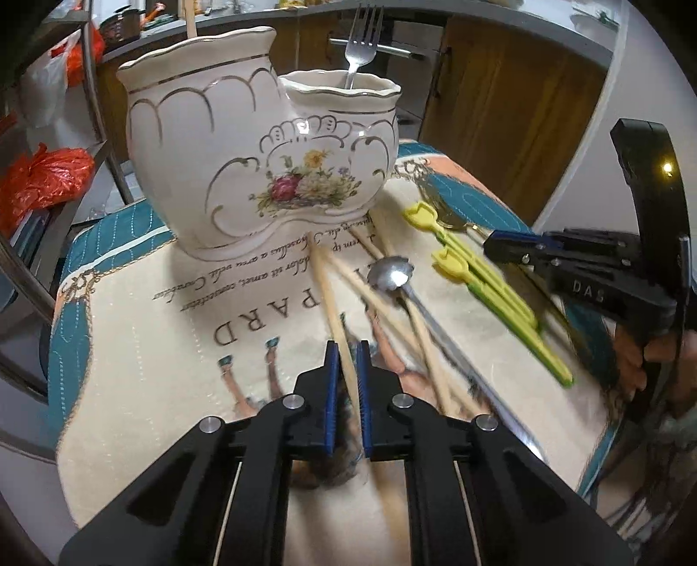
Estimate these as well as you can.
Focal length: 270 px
the spot at (x=385, y=423) range from camera = 0.070 m.
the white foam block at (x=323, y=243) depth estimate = Not visible.
closer: the spot at (x=393, y=219) or the printed cloth at (x=144, y=348) = The printed cloth at (x=144, y=348).
the two-compartment ceramic holder at (x=261, y=160) depth from viewpoint = 0.114 m.
chopstick in view = Yes.
spatial distance the spot at (x=304, y=319) to the spot at (x=162, y=434) = 0.099 m.
